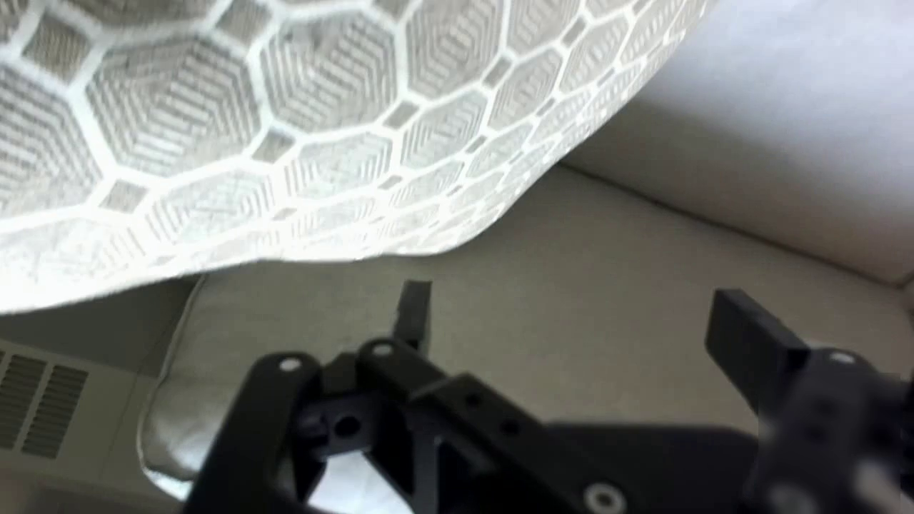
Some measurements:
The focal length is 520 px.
Can the hand, opened 30 millimetres, get around the vent grille at [58, 402]?
A. Yes
B. No
B.
How far away does the vent grille at [58, 402] sit from the point where this was shot?
A. 706 millimetres
B. 994 millimetres
C. 1400 millimetres
A.
